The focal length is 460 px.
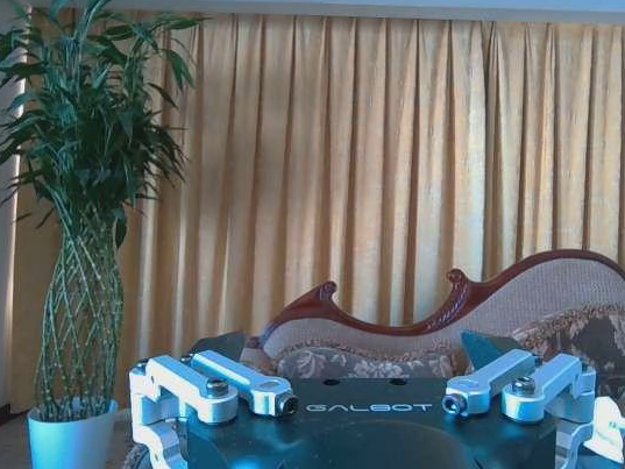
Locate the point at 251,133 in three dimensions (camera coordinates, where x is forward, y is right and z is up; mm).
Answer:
(2610, -340, 573)

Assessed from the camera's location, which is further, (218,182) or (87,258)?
(218,182)

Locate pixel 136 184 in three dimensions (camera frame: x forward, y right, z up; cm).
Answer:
(192.9, -72.7, 20.8)

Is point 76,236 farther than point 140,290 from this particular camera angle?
No

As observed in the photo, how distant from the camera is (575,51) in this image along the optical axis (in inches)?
99.83

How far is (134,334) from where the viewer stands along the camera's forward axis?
2608 mm

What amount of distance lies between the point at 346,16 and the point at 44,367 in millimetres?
2281

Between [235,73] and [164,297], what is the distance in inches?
52.29

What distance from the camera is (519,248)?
2.540 meters

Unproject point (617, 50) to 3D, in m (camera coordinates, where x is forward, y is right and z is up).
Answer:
(2.510, 1.733, 1.046)

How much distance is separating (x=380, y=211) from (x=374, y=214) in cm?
3.8

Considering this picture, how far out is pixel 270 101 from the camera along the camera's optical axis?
260.6cm

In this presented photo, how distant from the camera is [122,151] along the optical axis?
1891 millimetres

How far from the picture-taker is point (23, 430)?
245.8 centimetres

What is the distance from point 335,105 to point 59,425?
1.999 metres

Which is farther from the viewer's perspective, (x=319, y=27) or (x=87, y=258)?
(x=319, y=27)

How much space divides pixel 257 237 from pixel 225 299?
1.298 ft

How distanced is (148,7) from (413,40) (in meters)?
1.492

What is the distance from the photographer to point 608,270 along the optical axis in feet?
6.306

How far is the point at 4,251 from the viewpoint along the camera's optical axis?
8.464ft

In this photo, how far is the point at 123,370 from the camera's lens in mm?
2452
